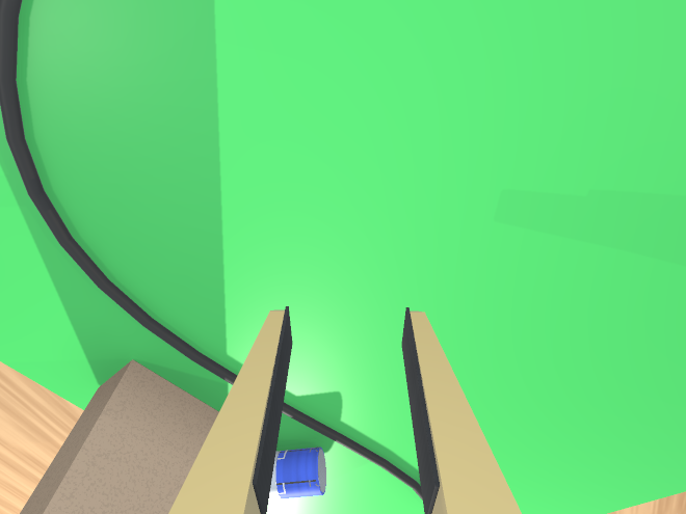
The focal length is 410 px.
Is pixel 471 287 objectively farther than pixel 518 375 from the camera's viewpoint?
No

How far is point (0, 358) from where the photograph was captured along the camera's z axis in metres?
0.212

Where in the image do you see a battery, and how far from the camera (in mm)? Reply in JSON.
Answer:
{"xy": [298, 474], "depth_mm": 233}

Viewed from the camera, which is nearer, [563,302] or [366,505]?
[563,302]

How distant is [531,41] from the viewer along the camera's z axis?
0.131 m

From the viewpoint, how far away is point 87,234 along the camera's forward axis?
17.1 centimetres

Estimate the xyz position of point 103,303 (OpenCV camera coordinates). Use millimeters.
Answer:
(-112, 22, 191)

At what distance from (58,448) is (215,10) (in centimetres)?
27.8

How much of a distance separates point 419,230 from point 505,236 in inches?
1.42

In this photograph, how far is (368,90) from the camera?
0.458 ft

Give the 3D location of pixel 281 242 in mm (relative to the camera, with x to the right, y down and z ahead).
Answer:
(-26, -6, 172)

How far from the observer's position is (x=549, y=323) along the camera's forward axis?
196 millimetres

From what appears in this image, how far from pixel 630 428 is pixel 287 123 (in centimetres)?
25.9

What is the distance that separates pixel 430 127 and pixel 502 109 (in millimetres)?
25

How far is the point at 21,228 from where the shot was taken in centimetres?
17.0

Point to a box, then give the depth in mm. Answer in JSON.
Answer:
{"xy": [117, 464], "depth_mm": 176}

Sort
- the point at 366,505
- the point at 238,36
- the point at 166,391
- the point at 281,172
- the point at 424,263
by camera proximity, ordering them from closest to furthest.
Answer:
the point at 238,36
the point at 281,172
the point at 424,263
the point at 166,391
the point at 366,505

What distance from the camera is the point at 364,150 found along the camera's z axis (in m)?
0.151

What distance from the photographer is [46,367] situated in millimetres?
215
